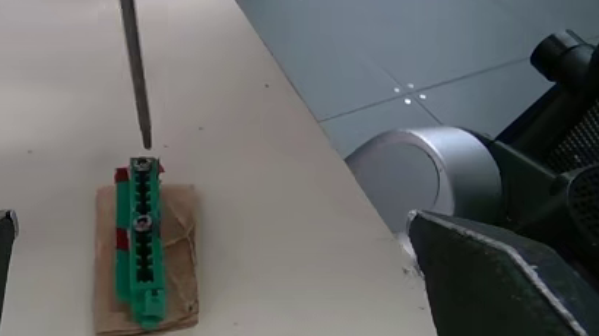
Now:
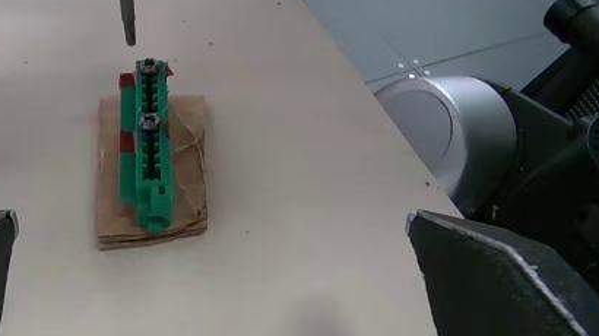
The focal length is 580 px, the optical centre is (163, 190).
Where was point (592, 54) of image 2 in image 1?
[578, 93]
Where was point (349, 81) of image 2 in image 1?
[332, 166]
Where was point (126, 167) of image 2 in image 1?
[121, 265]
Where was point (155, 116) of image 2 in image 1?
[148, 217]
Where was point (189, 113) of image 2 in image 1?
[180, 203]
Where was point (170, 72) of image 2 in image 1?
[161, 169]
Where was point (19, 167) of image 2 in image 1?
[21, 260]
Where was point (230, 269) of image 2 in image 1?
out of view
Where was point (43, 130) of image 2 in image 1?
[43, 222]
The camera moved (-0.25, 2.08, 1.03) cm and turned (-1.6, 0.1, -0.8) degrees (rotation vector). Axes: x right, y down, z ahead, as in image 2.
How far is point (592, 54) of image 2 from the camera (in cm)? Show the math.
In image 1: (578, 93)
Lens distortion: too large to triangulate
Estimated depth: about 47.5 cm
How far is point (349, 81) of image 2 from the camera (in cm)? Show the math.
In image 1: (332, 166)
Lens distortion: small
Without the rotation = (332, 166) rotated by (1.6, -0.1, 0.8) degrees = (332, 152)
Shift in y = 152 - 81 = 71 px
Pixels from centre = 152 - 190 = -38 px
Depth = (focal length * move down - pixels from centre * move ahead) / shift = (580 * 2.08 - (-38) * 1.03) / 71 = (1206.4 - (-39.14)) / 71 = 1245.54 / 71 = 17.5 cm
